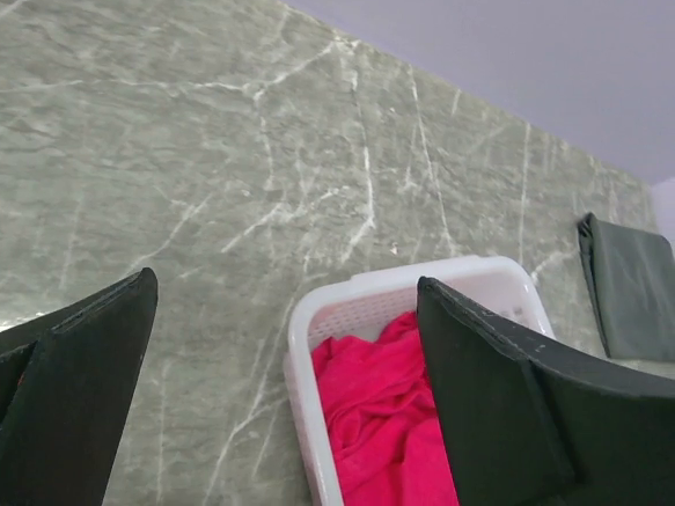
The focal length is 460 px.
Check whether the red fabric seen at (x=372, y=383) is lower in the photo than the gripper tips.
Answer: yes
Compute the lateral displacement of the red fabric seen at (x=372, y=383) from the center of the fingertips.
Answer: right 6.3 cm
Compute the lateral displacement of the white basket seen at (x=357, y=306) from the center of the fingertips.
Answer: right 4.7 cm
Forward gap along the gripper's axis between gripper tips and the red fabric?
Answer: 6.1 cm
